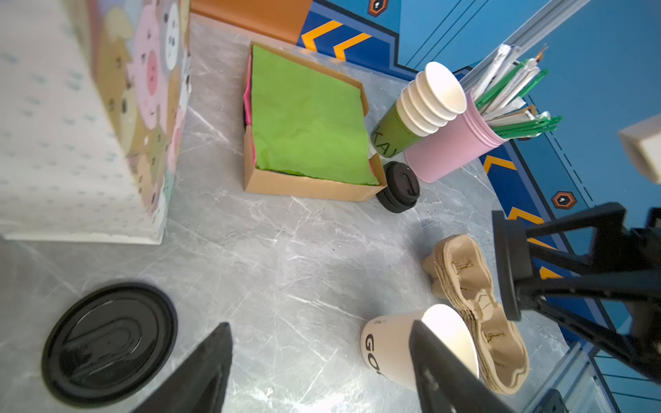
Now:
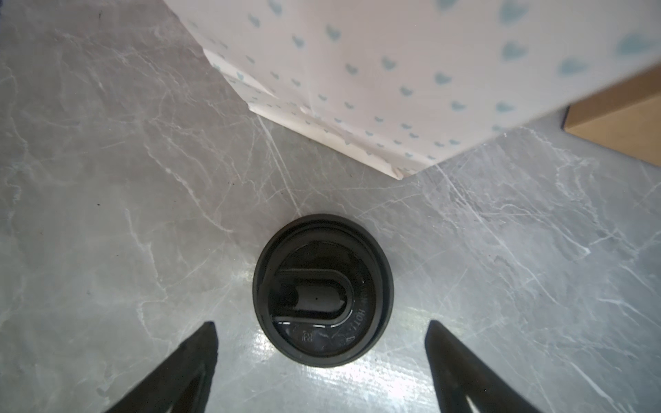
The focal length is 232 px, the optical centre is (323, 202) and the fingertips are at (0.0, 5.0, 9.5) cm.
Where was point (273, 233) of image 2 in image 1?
[55, 322]
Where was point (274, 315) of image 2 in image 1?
[70, 376]
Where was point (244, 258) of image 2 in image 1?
[27, 359]
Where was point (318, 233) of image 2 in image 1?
[99, 302]
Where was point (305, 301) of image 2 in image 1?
[99, 349]
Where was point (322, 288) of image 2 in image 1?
[113, 333]
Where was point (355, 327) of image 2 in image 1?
[144, 348]
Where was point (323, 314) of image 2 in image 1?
[117, 350]
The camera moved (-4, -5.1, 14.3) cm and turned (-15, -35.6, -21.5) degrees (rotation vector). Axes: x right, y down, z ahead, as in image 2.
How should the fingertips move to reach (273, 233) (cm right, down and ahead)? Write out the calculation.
Same point in image 1: (55, 322)
Lens distortion: small, but non-square pixels can throw off triangulation
Depth ~ 15.4 cm
Right of the camera ~ -3.3 cm
Down from the camera ~ 1.9 cm
Offset = (right, down, depth) - fingertips = (-3.3, 1.9, 15.4) - (0.0, 5.0, 9.5) = (-3.3, -3.1, 5.9) cm
Is that point where the fingertips would close? no
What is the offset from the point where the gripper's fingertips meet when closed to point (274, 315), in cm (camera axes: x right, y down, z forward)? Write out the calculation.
Same point in image 1: (70, 376)
Lens distortion: small
Corrected for the turn = (70, 376) rotated by (15, 35.6, 21.5) degrees = (264, 216)
Parallax in y = 216 - 315 = -99 px
Pixels from centre = 216 - 202 = 14 px
Depth = (focal length * move down - pixels from centre * move ahead) / parallax = (232 * (-5.1) - 14 * 14.3) / (-99) = (-1183.2 - 200.2) / (-99) = -1383.4 / (-99) = 14.0 cm
Right of the camera ~ -2.9 cm
Down from the camera ~ 6.3 cm
Offset = (right, down, depth) - fingertips = (-2.9, 6.3, 14.0) - (0.0, 5.0, 9.5) = (-2.9, 1.3, 4.5) cm
Is that point where the fingertips would close? no
